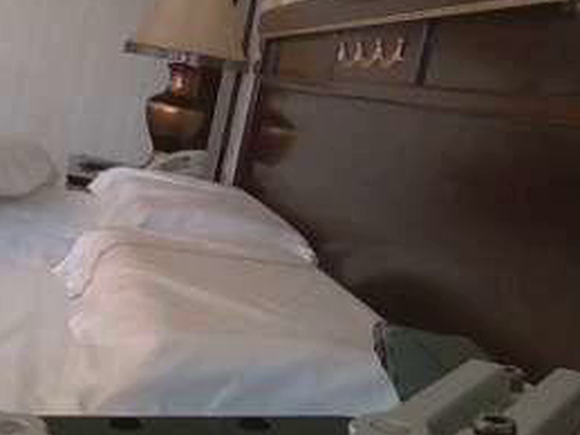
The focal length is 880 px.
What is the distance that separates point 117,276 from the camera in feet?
3.82

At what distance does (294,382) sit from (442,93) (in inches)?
24.63

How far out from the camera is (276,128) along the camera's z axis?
2312mm

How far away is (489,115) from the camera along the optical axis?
1228 mm

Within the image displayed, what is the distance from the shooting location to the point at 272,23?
2.47 meters

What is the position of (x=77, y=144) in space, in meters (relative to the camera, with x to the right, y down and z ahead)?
(-1.038, -0.355, 4.207)

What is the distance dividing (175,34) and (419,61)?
5.079 feet

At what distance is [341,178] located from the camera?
1770 mm

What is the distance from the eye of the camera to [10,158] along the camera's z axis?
6.206 feet

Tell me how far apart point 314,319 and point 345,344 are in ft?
0.30

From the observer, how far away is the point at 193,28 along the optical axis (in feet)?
9.38

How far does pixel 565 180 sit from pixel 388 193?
0.51 meters

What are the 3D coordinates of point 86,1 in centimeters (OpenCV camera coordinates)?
(-97.7, -104.8, 410.4)

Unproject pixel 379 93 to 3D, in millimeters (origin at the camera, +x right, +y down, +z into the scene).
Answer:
(157, -226, 1618)

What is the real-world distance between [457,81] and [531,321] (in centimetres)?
41.5

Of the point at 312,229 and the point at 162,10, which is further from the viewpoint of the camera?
the point at 162,10

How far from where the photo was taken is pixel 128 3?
415.4 cm

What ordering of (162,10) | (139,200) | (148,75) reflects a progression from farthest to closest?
(148,75)
(162,10)
(139,200)

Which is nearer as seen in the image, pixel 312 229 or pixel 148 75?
pixel 312 229

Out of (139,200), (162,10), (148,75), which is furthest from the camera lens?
(148,75)

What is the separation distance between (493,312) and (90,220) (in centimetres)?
112.2

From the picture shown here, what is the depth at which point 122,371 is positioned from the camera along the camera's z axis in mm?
881
